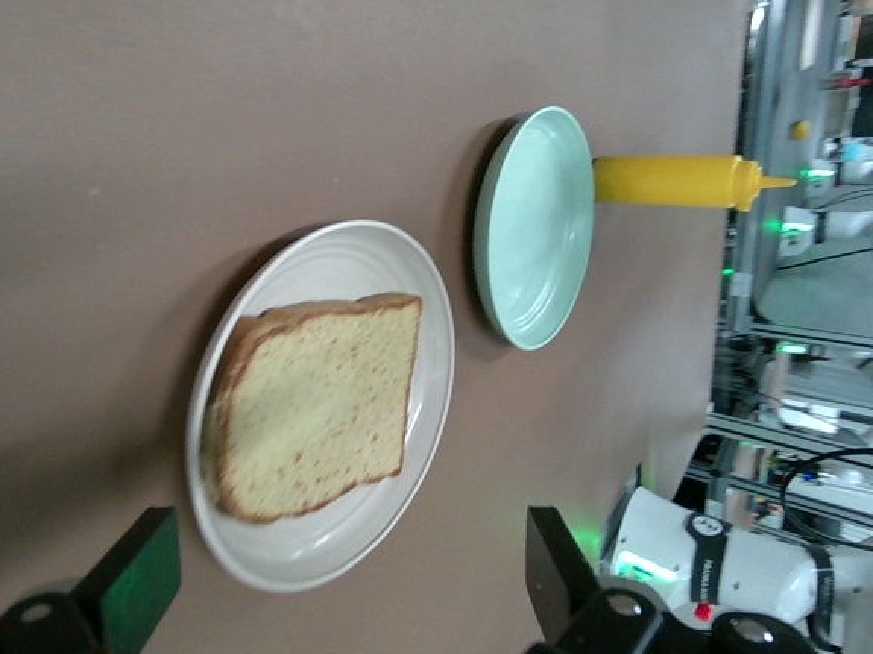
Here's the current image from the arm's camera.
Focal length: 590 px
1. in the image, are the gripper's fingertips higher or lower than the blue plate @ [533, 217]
lower
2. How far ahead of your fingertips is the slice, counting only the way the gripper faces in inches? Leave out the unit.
5.5
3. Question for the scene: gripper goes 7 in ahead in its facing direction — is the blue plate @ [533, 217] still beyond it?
yes
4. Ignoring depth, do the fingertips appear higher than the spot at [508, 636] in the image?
yes
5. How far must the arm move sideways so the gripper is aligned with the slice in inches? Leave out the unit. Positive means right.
-1.3
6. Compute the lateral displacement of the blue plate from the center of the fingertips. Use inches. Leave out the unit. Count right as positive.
5.3
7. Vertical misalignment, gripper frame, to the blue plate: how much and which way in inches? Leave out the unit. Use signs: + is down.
-3.9
